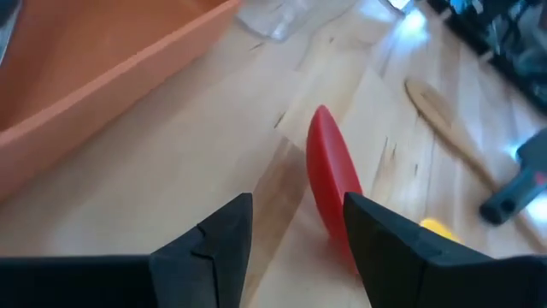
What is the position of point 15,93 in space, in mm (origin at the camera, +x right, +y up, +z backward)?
(-110, 27, -116)

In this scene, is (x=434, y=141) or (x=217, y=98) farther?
(x=434, y=141)

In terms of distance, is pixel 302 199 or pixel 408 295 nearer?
pixel 408 295

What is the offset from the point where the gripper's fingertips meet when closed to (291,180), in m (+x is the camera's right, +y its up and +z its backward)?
(-0.001, 0.005, -0.060)

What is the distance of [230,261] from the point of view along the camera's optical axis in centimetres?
7.1

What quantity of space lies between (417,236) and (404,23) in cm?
40.4

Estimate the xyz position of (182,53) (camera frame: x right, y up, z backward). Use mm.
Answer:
(-45, 50, -134)

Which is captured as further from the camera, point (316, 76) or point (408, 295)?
point (316, 76)

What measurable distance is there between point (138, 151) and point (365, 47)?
0.840ft

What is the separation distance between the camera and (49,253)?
10.2cm

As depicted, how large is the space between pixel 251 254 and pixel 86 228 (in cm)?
7.3

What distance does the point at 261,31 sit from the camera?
220mm

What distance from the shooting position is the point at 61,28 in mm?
137

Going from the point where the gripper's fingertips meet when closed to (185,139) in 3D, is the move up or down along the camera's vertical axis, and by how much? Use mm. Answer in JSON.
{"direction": "up", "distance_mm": 28}

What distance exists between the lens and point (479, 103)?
389 millimetres

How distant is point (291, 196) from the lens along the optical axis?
16.4 centimetres

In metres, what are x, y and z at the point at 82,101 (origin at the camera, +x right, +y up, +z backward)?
(-0.061, 0.018, -0.086)

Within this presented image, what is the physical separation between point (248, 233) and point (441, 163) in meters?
0.243

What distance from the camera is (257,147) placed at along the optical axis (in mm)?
168

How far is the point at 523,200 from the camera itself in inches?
10.34

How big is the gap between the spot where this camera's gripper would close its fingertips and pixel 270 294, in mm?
55

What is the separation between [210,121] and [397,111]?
0.191m

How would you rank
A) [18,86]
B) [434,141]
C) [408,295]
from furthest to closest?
[434,141]
[18,86]
[408,295]

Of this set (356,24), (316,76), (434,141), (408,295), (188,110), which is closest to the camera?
(408,295)

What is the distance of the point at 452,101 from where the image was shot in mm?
345

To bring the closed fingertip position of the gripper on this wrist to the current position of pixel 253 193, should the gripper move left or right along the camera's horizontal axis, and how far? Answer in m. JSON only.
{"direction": "left", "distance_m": 0.022}

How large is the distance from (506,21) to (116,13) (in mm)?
599
